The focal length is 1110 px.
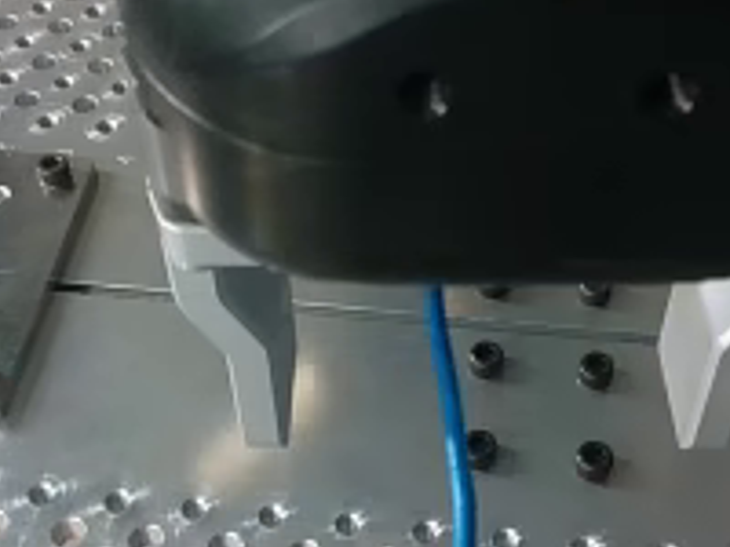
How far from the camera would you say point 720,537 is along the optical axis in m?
0.273

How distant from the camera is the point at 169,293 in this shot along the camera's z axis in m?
0.331

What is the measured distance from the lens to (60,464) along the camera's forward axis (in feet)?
0.959

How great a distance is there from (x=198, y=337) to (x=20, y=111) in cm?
12.0

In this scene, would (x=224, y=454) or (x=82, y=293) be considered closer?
(x=224, y=454)

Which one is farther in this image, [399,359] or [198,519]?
[399,359]

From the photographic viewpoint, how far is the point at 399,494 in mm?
284

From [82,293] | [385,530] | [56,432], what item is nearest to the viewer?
[385,530]

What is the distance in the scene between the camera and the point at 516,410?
0.300 meters

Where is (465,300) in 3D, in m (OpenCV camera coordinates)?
(0.030, 0.008, 0.326)

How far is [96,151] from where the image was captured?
0.372m

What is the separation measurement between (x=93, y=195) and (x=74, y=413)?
8.4 centimetres

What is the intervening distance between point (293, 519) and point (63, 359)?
0.278 ft

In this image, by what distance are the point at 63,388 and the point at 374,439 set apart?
88 millimetres

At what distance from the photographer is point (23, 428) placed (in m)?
0.300

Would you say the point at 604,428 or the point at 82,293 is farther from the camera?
the point at 82,293

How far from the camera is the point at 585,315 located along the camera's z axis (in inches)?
12.67

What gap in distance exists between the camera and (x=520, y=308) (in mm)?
324

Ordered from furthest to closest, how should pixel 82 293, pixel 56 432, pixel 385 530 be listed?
1. pixel 82 293
2. pixel 56 432
3. pixel 385 530

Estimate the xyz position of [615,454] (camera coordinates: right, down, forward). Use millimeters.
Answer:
(67, 48, 290)

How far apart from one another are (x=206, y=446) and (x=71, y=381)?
0.045m

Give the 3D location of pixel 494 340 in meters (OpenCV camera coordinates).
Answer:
(0.037, 0.019, 0.316)

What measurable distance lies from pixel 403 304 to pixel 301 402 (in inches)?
1.77
